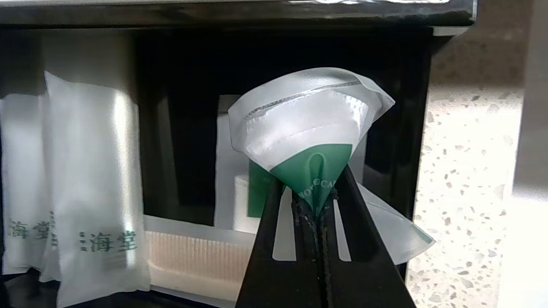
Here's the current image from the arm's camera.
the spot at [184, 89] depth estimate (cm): 16.6
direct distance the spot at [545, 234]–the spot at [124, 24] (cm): 32.2
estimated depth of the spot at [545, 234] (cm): 27.1
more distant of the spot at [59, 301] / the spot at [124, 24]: spot at [59, 301]
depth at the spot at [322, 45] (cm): 15.0
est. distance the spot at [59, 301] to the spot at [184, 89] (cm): 10.9
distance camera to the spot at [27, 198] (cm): 17.5
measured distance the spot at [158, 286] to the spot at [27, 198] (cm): 7.9
